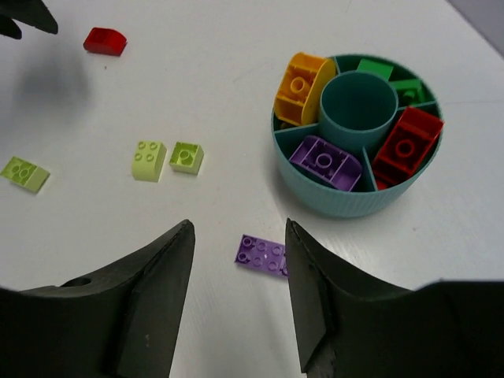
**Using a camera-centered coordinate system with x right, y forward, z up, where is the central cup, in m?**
0.099, 0.284, 0.084

